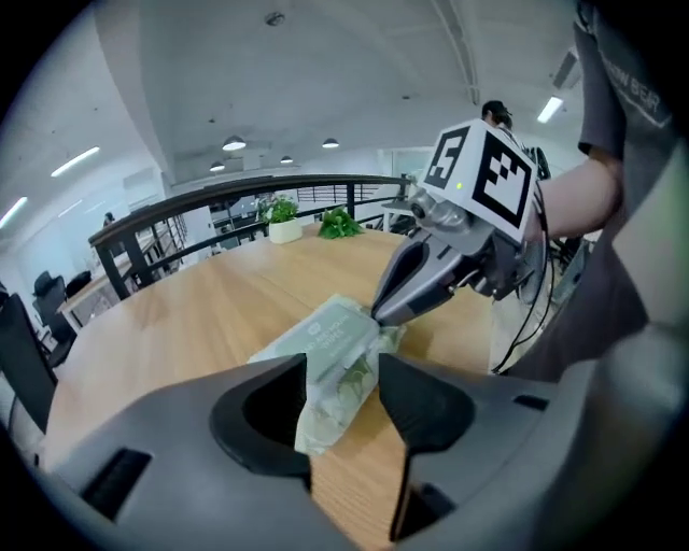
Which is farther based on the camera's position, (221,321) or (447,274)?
(221,321)

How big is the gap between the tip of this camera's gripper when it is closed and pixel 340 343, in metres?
0.029

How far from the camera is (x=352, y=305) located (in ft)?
0.615

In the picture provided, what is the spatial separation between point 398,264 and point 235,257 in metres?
0.545

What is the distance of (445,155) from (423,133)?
5.921 m

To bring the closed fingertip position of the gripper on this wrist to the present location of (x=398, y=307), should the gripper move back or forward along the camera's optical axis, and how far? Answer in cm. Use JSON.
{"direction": "forward", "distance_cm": 3.3}

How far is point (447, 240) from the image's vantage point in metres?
0.119

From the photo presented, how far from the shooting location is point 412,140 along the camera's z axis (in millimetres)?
3939

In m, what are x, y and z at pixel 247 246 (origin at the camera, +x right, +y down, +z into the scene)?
(-0.383, -0.110, 0.585)

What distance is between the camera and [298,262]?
44.3 cm

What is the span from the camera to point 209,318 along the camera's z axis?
257 millimetres

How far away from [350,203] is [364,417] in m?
1.418

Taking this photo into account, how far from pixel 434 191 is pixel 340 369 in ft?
0.530

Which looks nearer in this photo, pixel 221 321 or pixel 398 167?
pixel 221 321

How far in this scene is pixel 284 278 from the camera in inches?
14.63

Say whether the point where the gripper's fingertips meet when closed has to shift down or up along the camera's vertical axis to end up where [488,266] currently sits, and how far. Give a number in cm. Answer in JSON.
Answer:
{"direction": "up", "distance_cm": 6.1}

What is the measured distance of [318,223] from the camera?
83.5cm

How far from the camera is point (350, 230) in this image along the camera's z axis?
24.87 inches

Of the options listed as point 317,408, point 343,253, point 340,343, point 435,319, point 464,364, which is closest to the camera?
point 317,408

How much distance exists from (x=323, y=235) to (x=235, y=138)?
171.02 inches

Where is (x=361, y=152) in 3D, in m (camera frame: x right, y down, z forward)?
(0.602, -4.219, 4.790)

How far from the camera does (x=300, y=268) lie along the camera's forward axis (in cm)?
41.1

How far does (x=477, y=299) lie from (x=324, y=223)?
0.556 metres

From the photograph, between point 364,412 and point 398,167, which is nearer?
point 364,412

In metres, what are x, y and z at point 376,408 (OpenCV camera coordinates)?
(0.033, 0.135, 0.135)

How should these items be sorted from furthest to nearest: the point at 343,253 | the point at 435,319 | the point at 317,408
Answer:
the point at 343,253
the point at 435,319
the point at 317,408

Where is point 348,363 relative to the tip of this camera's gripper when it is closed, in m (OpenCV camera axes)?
(-0.004, 0.018, 0.011)
